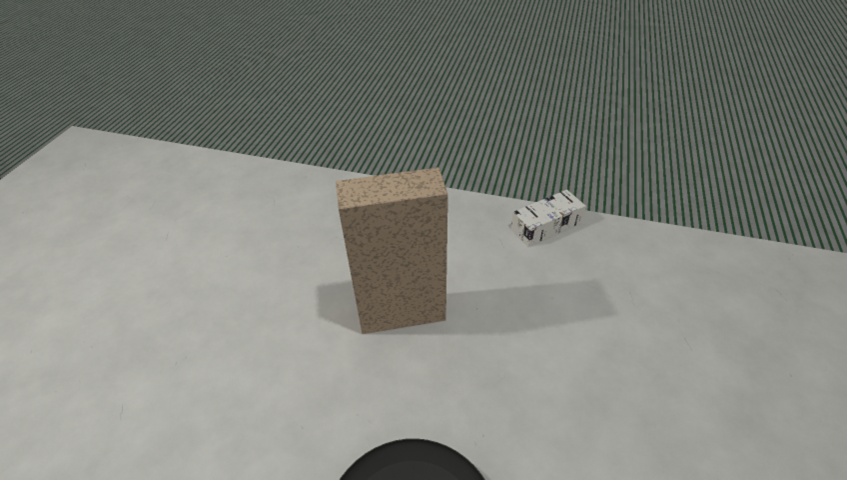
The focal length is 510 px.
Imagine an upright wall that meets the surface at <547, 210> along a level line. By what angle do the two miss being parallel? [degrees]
90 deg

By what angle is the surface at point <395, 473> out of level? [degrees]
0 deg

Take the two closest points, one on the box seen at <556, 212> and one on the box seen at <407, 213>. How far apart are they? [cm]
15.4 cm

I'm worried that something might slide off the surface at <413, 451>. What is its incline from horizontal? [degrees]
36 deg

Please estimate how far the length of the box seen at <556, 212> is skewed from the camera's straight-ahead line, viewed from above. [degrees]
63 deg

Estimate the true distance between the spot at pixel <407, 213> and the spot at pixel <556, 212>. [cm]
30.7 cm

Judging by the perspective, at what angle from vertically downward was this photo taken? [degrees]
44 deg

